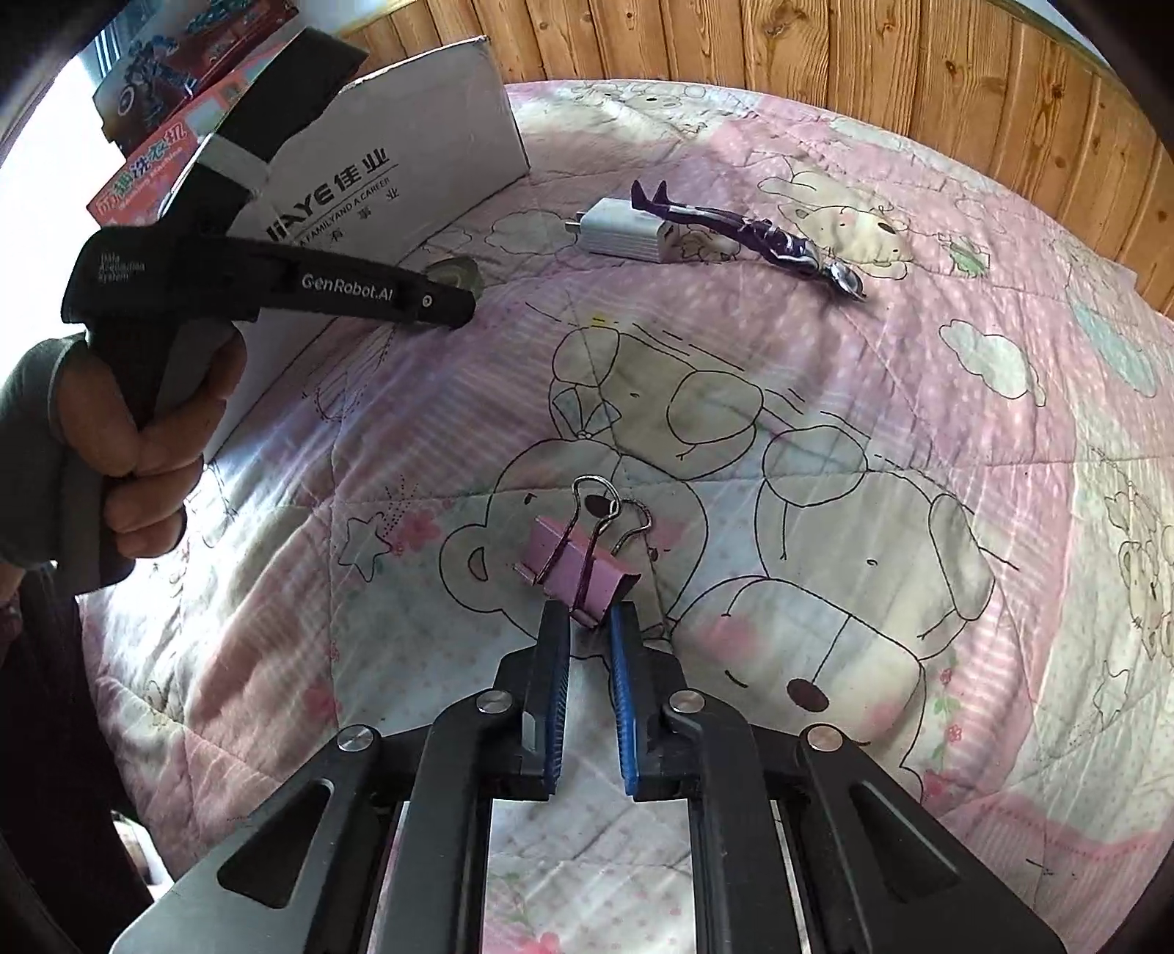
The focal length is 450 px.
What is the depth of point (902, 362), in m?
0.148
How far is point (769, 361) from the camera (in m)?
0.159
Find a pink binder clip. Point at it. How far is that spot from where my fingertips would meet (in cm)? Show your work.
Where the fingertips would meet: pixel (590, 622), depth ≈ 12.9 cm
Pink binder clip: pixel (560, 561), depth ≈ 13.2 cm
Forward = object depth − fingertip depth = 13.2 − 12.9 = 0.3 cm
Right of the fingertips ≈ -0.9 cm
Down from the fingertips ≈ -1.8 cm
Straight-line distance = √(forward² + right² + down²) = √(0.3² + (-0.9)² + (-1.8)²) = 2.0 cm
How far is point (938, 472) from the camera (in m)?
0.127
